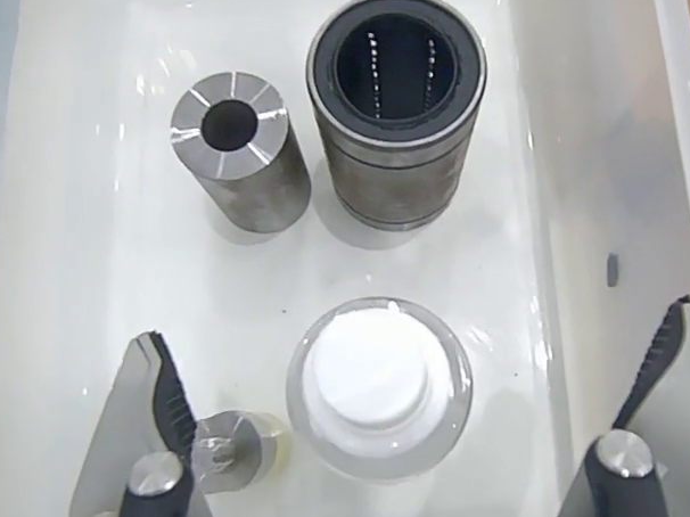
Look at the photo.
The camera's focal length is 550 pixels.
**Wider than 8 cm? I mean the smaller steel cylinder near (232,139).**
no

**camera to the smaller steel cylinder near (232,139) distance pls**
17.8 cm

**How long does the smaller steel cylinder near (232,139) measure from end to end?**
5.6 cm

